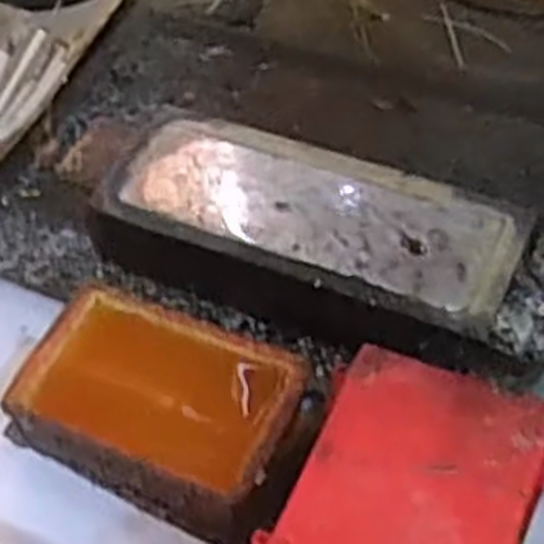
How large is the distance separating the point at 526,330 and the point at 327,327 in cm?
14.6

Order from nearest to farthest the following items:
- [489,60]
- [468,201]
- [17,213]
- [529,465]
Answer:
1. [529,465]
2. [468,201]
3. [17,213]
4. [489,60]

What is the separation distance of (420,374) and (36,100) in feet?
1.698

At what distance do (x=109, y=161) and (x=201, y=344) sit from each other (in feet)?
0.664

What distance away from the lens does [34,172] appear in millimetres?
935

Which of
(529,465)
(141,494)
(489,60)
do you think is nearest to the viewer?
(529,465)

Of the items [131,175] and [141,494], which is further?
[131,175]

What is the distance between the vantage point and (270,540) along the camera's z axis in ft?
1.940

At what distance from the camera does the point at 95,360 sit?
754 mm

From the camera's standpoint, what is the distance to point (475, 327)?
2.389ft

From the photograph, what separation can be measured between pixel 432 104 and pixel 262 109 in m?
0.172

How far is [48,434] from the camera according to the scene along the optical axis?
0.715 m

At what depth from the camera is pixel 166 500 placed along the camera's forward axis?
2.316ft

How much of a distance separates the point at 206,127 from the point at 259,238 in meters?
0.146

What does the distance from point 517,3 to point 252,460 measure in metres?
0.702

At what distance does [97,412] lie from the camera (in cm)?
73.6

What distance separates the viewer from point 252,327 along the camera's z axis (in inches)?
32.77

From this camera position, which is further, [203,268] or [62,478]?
[203,268]

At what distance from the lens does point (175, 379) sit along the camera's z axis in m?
0.744

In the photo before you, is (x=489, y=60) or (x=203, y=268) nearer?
(x=203, y=268)

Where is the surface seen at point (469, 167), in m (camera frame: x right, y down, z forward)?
(0.188, -0.099, 0.959)

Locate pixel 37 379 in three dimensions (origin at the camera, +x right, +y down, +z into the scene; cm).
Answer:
(-17.9, 8.2, 74.2)

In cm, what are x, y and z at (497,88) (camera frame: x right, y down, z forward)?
(22.9, -18.7, 103.1)
